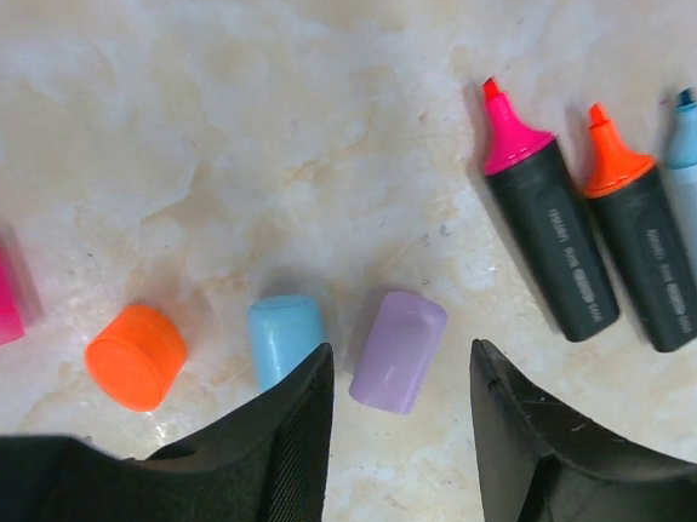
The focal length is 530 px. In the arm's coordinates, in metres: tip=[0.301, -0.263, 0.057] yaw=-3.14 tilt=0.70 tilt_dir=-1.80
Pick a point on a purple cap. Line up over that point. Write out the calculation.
Purple cap: pixel (410, 322)
Going straight down, the gripper lands at: (392, 330)
Error right in the image ~ 0.006 m
Error up in the image ~ 0.002 m
Image right, in the arm's axes = (cos(yaw), sin(yaw)) = (cos(-3.14), sin(-3.14)) = (-1.000, -0.002)
Image up, in the arm's axes = (-sin(yaw), cos(yaw)) = (0.002, -1.000)
Move = error right * image right + error up * image up = 0.006 * (-1.000, -0.002) + 0.002 * (0.002, -1.000) = (-0.006, -0.002) m
New position = tip + move = (0.301, -0.263) + (-0.006, -0.002) = (0.295, -0.265) m
Length of the move = sqrt((-0.006)**2 + (-0.002)**2) = 0.006 m
Lined up already (within 0.02 m)? 0.006 < 0.02, so yes
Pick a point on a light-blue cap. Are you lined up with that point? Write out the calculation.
Light-blue cap: pixel (285, 316)
Going straight down, the gripper lands at: (392, 330)
Error right in the image ~ -0.033 m
Error up in the image ~ 0.006 m
Image right, in the arm's axes = (cos(yaw), sin(yaw)) = (cos(-3.14), sin(-3.14)) = (-1.000, -0.002)
Image up, in the arm's axes = (-sin(yaw), cos(yaw)) = (0.002, -1.000)
Move = error right * image right + error up * image up = -0.033 * (-1.000, -0.002) + 0.006 * (0.002, -1.000) = (0.033, -0.006) m
New position = tip + move = (0.301, -0.263) + (0.033, -0.006) = (0.334, -0.269) m
Length of the move = sqrt(0.033**2 + (-0.006)**2) = 0.034 m
Lined up (within 0.02 m)? 0.034 >= 0.02, so no
